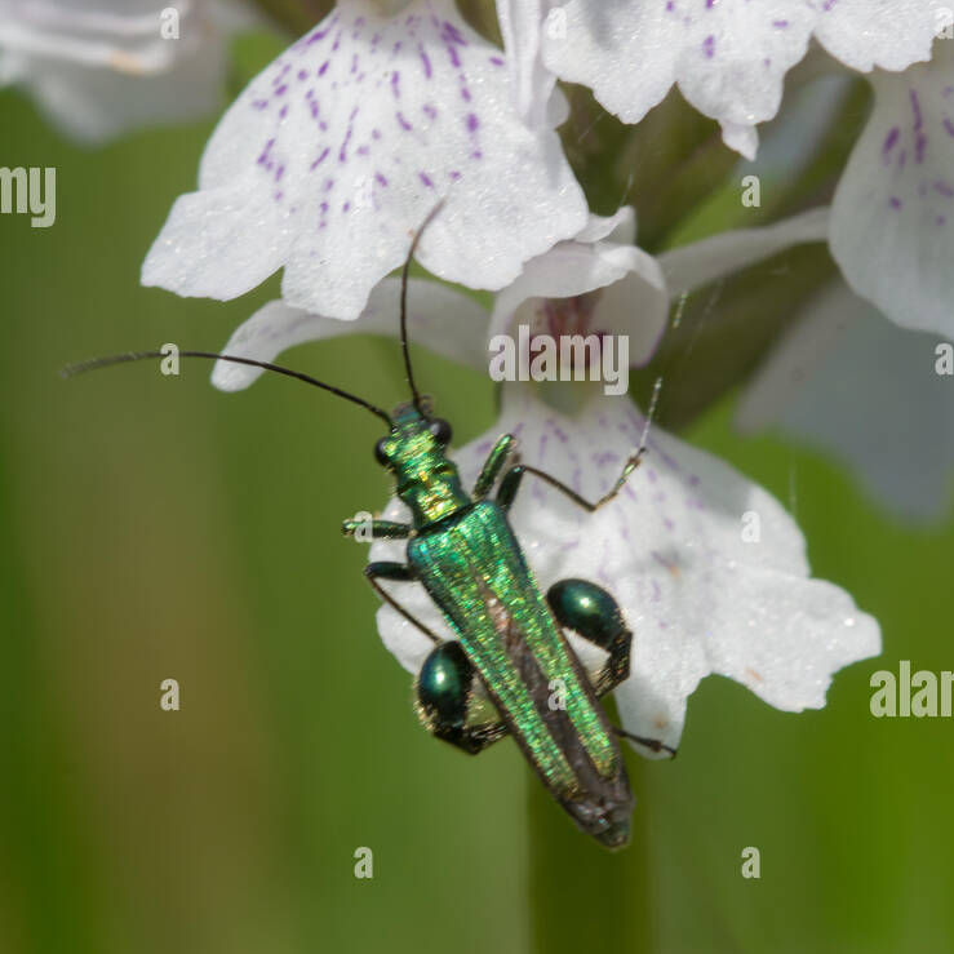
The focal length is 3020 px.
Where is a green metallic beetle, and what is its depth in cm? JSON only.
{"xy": [492, 604], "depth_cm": 6.3}
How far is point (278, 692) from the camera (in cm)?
8.8
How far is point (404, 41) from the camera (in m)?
0.062
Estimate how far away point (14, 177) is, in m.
0.093
